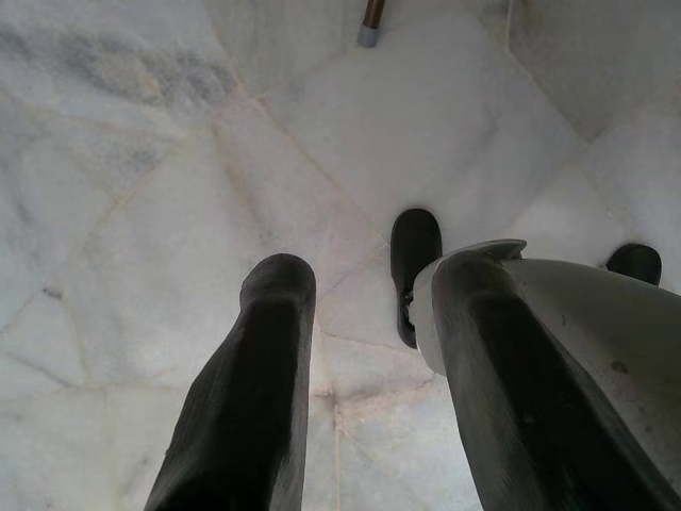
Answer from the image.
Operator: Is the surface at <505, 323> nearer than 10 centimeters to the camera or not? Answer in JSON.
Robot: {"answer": true}
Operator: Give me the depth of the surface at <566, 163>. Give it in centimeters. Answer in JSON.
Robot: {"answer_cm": 59}
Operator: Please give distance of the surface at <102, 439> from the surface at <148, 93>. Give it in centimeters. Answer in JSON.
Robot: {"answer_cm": 52}
